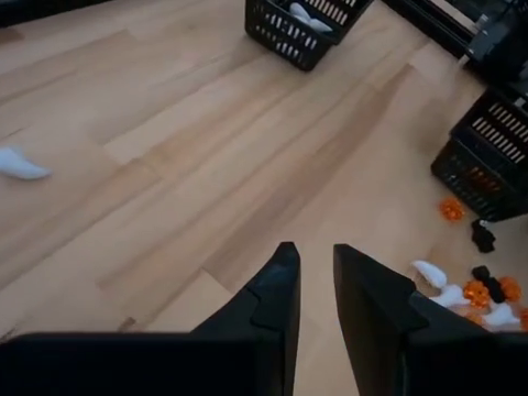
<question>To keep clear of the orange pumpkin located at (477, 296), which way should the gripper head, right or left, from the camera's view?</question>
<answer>left</answer>
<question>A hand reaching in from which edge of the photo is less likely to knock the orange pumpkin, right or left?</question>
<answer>left</answer>
